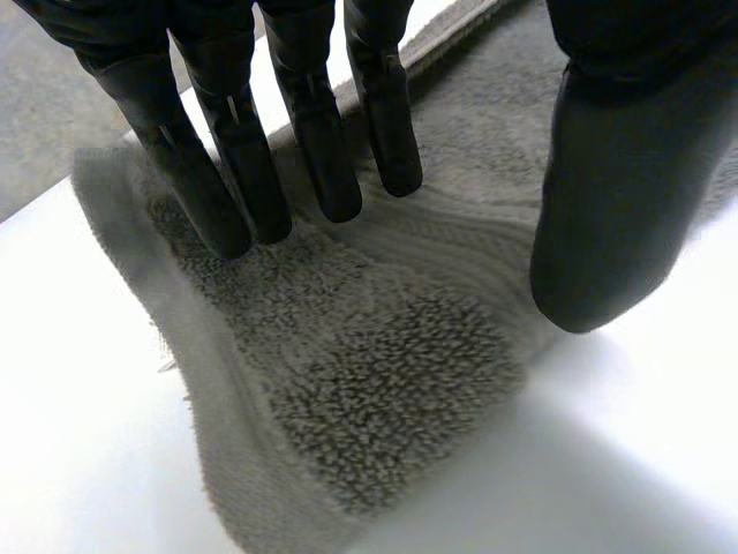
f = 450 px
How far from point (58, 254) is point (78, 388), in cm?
It's about 17.8 centimetres.
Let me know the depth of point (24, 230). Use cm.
About 42.2 centimetres.
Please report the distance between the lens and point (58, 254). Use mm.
I'd estimate 331 millimetres.
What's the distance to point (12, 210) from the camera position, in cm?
49.7 centimetres from the camera.
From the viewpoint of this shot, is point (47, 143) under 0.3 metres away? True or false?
false
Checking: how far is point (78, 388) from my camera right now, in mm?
About 200 millimetres.
